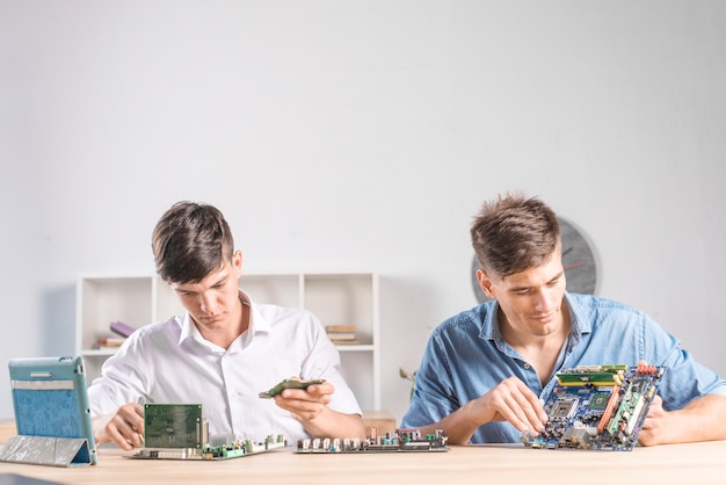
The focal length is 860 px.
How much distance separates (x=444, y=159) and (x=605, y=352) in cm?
236

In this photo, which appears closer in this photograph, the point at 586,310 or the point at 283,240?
the point at 586,310

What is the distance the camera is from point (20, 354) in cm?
437

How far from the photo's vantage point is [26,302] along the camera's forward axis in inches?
173

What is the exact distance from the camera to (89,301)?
424cm

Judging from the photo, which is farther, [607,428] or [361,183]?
[361,183]

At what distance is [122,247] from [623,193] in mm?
2596

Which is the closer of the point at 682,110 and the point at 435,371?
the point at 435,371

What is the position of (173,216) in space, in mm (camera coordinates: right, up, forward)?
(-501, 69, 2266)

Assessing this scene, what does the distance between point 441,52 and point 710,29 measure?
1.42m

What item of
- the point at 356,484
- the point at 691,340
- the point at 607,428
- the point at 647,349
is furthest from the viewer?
the point at 691,340

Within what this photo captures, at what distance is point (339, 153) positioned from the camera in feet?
14.6

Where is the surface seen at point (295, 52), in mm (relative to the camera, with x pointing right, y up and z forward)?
(-358, 1002, 4531)

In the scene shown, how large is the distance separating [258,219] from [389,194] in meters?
0.69

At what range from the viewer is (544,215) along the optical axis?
2.15m

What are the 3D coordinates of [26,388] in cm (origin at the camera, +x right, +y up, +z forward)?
(-71, -31, 180)

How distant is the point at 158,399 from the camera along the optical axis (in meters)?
2.41

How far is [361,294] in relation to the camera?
4.37 m

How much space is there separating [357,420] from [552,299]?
61 centimetres

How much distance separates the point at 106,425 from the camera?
1.93 metres

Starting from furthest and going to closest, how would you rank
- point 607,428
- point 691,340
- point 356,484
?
point 691,340, point 607,428, point 356,484

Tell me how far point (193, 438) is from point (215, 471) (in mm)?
215

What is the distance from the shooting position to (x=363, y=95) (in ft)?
14.8
